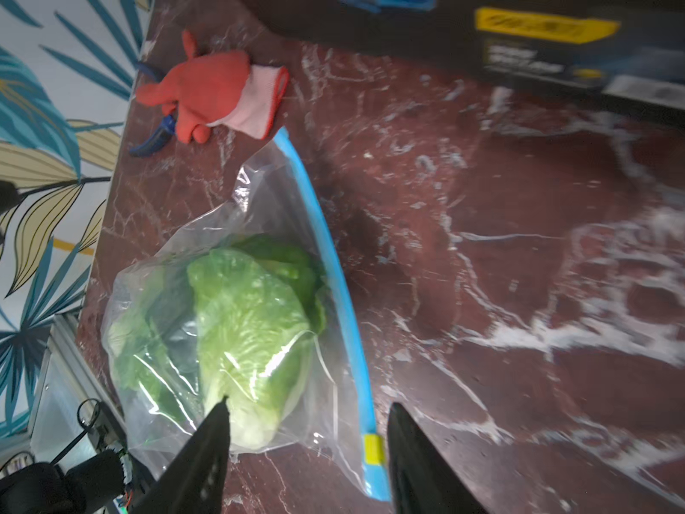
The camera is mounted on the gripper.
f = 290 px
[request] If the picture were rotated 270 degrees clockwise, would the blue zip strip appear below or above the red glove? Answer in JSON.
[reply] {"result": "above"}
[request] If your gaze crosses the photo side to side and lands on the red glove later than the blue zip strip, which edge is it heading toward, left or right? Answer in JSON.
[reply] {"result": "left"}
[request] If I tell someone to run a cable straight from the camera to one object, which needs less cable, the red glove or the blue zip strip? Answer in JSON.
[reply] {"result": "the blue zip strip"}
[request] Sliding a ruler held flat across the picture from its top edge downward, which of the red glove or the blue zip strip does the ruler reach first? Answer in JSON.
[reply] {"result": "the red glove"}
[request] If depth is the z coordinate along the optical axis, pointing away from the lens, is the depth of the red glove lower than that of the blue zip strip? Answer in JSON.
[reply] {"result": "no"}
